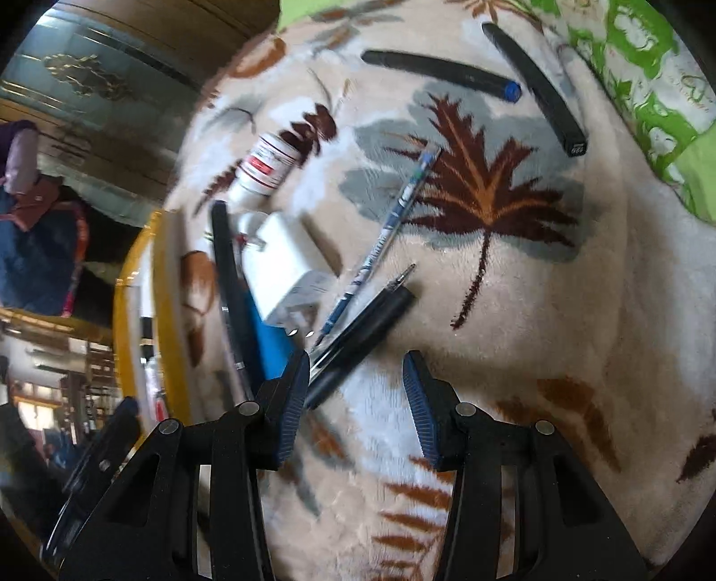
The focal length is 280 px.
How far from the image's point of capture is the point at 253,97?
27.5 centimetres

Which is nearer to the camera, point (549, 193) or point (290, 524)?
point (549, 193)

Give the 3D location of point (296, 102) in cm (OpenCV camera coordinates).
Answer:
(-5.4, -18.0, 21.1)

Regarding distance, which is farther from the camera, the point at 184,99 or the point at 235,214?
the point at 184,99

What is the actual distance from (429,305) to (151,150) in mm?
1456

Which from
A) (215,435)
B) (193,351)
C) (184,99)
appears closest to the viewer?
(215,435)

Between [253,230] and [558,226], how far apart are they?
0.577ft

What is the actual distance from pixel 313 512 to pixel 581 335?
0.176 metres

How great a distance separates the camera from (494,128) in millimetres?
115

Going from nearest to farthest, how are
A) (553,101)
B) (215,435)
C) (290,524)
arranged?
(215,435) → (553,101) → (290,524)

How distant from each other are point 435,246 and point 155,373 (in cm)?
31.6

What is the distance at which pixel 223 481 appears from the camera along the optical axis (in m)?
0.049

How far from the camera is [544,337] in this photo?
0.298 feet

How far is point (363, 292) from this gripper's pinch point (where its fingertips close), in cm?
3.9

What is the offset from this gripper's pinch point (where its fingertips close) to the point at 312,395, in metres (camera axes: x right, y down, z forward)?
(-0.023, 0.018, 0.011)

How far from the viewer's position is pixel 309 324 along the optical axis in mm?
156

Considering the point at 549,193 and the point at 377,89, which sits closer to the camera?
the point at 549,193

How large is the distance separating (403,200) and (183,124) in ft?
4.188

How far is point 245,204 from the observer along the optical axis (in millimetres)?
198

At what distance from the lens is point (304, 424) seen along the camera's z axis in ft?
0.485

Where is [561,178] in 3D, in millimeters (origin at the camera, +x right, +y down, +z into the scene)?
(96, -53, 93)

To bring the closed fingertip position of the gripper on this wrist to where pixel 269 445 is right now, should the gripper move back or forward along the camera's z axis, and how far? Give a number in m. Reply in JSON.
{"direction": "back", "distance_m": 0.061}

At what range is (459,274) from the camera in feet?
0.383

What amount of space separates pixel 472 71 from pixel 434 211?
10.0 centimetres

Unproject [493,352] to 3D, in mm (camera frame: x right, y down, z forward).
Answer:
(58, 25, 102)

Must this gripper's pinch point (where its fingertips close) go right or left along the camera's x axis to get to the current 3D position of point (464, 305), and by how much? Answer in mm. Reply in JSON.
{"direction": "right", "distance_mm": 47}

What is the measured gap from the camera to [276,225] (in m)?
0.157
